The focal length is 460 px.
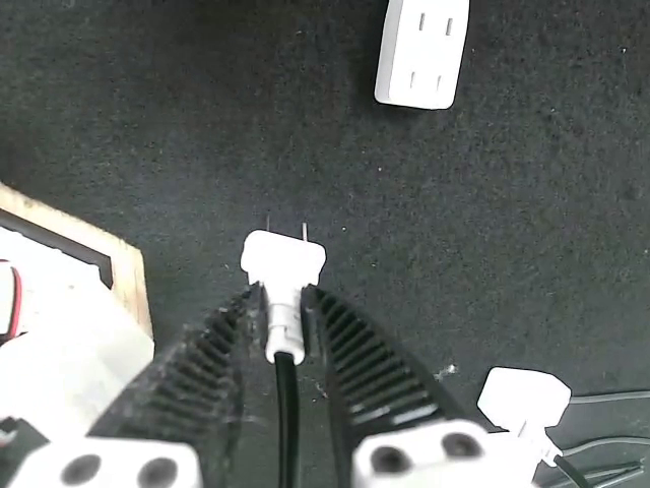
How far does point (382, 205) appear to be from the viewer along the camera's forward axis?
0.224 metres

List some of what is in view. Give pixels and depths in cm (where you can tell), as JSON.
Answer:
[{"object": "white two-prong plug", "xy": [285, 259]}, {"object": "socket", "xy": [421, 50], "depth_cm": 18.3}]

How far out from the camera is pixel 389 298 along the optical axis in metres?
0.242

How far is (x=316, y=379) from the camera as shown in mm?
251

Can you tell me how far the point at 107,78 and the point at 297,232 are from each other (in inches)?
3.92

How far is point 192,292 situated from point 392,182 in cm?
10.7

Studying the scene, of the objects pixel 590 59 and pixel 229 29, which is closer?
pixel 229 29

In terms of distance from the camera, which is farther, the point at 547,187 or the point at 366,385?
the point at 547,187

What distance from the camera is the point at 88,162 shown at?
0.184 meters

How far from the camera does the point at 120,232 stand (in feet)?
0.642

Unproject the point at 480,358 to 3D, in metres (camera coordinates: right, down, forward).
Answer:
(0.096, 0.071, 0.273)

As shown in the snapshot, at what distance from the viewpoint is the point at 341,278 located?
0.757 feet

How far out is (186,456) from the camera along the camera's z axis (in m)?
0.074

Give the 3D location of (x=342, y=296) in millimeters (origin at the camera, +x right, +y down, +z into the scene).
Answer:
(12, 30, 234)

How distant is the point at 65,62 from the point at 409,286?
0.600 feet

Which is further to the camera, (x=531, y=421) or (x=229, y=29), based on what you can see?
(x=531, y=421)

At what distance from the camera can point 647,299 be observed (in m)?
0.297

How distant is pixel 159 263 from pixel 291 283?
9.2 cm
